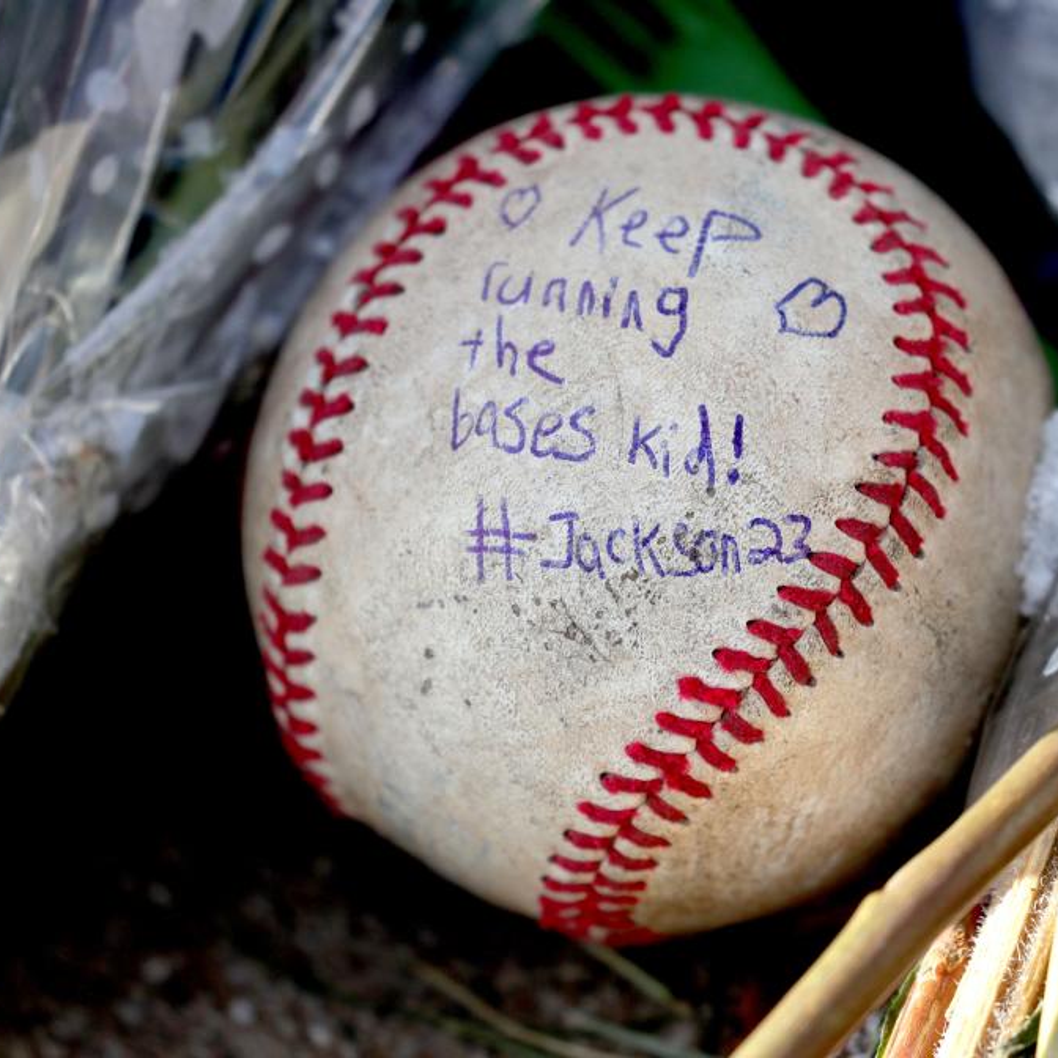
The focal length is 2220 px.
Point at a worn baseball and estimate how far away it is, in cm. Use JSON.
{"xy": [647, 512], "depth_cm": 18.7}
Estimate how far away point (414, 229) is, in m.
0.21
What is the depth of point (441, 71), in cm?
24.3
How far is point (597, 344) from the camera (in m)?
0.19
